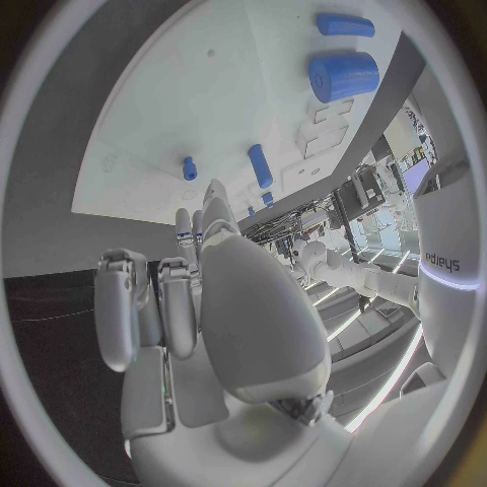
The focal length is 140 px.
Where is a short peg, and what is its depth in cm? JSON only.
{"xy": [261, 163], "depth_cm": 13.7}
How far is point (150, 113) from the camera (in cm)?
6.7
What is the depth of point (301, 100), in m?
0.10
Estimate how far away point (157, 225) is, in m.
0.25
